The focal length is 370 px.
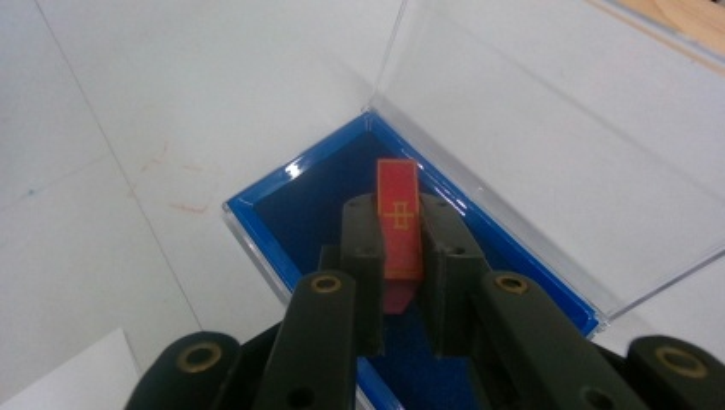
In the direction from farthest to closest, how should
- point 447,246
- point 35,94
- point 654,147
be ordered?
point 35,94 → point 654,147 → point 447,246

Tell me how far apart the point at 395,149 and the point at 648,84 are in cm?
15.8

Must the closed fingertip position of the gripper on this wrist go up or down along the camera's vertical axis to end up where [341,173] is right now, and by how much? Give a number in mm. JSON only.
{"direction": "up", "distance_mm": 21}

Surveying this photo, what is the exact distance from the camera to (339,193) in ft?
0.537

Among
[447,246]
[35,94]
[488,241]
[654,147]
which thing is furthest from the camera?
[35,94]

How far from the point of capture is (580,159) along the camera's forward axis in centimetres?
18.7

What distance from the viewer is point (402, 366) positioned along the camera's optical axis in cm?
12.9

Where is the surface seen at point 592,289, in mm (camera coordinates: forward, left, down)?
(156, -97, 36)

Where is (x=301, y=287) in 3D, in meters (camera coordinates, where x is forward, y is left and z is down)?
(0.070, 0.011, 0.016)

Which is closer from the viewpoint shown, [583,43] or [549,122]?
[549,122]

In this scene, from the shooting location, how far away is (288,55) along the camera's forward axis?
22.9cm

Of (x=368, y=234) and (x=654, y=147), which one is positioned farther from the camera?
(x=654, y=147)

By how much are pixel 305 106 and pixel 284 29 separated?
0.226 feet

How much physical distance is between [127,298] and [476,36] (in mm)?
238

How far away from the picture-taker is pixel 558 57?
0.221 metres

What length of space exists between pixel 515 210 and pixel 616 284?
51 mm

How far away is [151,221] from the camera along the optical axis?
0.177 metres

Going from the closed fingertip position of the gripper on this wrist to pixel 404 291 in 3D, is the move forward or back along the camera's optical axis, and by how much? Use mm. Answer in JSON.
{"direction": "back", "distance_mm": 20}

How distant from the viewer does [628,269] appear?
0.523ft

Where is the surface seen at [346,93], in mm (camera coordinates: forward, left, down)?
(213, 9, -64)

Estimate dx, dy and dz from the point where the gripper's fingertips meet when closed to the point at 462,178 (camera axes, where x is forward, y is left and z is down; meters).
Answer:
(0.071, -0.041, -0.019)

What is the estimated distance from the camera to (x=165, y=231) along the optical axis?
17.5 centimetres

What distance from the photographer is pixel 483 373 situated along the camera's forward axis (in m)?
0.070

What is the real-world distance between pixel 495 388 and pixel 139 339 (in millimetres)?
146

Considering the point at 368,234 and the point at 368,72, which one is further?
the point at 368,72

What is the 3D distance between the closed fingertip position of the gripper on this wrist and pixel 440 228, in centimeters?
2.8
